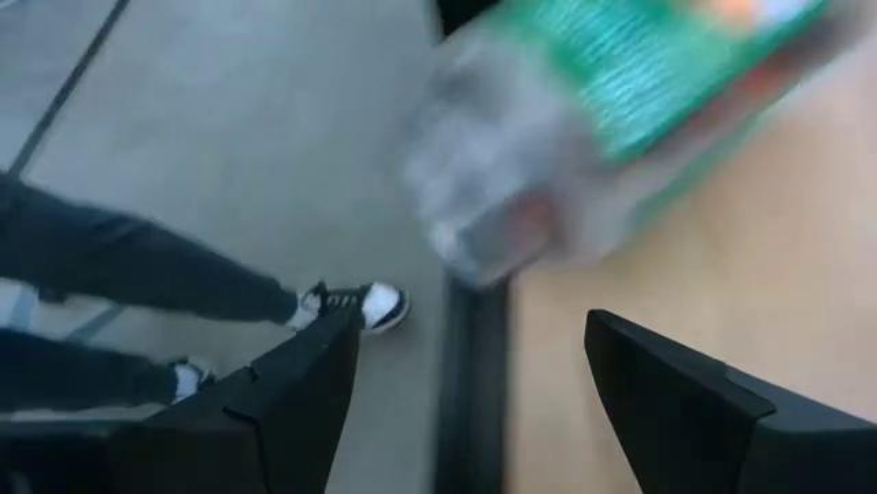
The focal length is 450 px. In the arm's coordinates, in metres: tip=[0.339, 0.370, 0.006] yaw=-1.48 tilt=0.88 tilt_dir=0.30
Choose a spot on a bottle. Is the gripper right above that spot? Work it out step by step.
Bottle: pixel (617, 110)
Spot straight below the gripper: (487, 344)
Error right in the image ≈ 0.032 m
Error up in the image ≈ 0.024 m
Image right, in the arm's axes = (cos(yaw), sin(yaw)) = (cos(-1.48), sin(-1.48)) = (0.091, -0.996)
Image up, in the arm's axes = (-sin(yaw), cos(yaw)) = (0.996, 0.091)
Move = error right × image right + error up × image up = 0.032 × (0.091, -0.996) + 0.024 × (0.996, 0.091) = (0.027, -0.030) m
Target = tip + move = (0.339, 0.370) + (0.027, -0.030) = (0.366, 0.340) m
Distance to move = √(0.027² + (-0.030)²) = 0.040 m
Lined up (within 0.02 m)? 0.040 ≥ 0.02, so no
